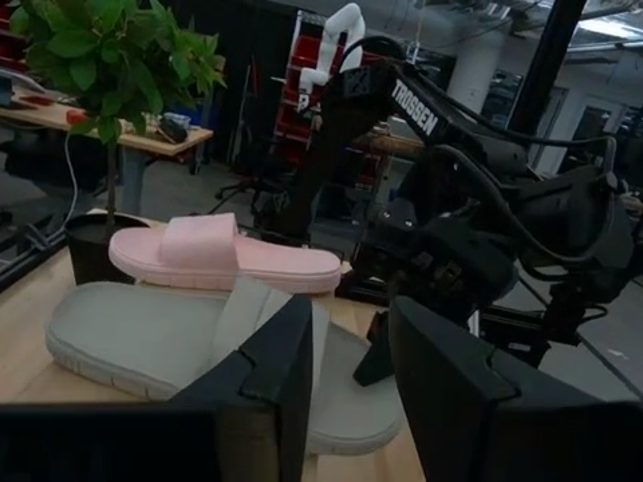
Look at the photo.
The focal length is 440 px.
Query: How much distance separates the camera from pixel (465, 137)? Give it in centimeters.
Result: 41.2
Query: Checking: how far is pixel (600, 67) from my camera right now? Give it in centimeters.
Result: 514.6
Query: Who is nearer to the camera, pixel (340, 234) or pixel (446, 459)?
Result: pixel (446, 459)
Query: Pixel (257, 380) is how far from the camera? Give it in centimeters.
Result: 6.4
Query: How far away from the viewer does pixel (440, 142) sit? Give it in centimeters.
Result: 42.6
